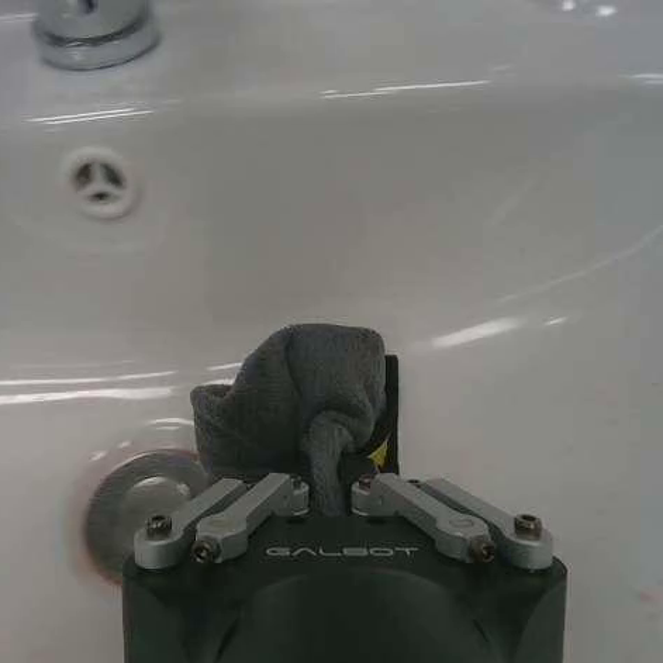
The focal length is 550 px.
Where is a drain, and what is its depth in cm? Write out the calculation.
Location: (100, 182)
Edge pixels: (73, 199), (129, 165)
Apparent size = sqrt((129 - 73)**2 + (199 - 165)**2) = 66 px
Real size ~ 2.8 cm
Distance from the camera = focal length * real size / apparent size = 550 * 2.8 / 66 = 23.3 cm
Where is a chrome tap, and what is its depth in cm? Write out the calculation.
Location: (82, 34)
Edge pixels: (35, 35), (158, 35)
Apparent size = 158 - 35 = 123 px
Real size ~ 5.1 cm
Distance from the camera = focal length * real size / apparent size = 550 * 5.1 / 123 = 22.8 cm
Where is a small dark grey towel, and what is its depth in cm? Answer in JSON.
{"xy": [304, 401], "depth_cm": 18.6}
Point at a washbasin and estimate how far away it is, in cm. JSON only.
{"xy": [501, 183], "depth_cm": 23.9}
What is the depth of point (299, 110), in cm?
22.0
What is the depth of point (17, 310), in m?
0.259
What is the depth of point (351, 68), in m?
0.227
